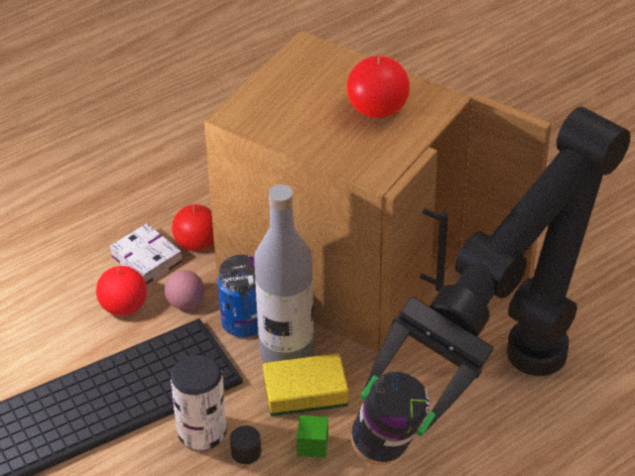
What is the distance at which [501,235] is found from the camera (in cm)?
200.5

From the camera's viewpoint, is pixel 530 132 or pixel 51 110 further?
pixel 51 110

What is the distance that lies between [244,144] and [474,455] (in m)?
0.508

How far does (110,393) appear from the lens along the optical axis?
2120 millimetres

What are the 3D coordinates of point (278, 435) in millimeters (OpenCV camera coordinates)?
(-52, 263, 2082)

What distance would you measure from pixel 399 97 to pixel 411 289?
0.277m

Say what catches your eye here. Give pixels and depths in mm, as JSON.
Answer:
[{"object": "bottle", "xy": [284, 285], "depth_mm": 2042}, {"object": "ball", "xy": [184, 290], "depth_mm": 2208}]

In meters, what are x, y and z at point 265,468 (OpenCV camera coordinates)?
(-0.068, 0.300, 2.044)

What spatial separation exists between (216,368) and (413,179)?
0.348 meters

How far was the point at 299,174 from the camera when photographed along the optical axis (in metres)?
2.041

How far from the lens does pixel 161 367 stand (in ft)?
7.048

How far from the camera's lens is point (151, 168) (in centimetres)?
246.6

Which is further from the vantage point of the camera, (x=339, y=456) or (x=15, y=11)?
(x=15, y=11)

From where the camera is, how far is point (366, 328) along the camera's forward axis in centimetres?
216.5

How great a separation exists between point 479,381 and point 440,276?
6.06 inches

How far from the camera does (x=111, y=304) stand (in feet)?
7.223

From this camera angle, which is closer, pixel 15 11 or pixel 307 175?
pixel 307 175

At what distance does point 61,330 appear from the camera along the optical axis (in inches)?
87.47
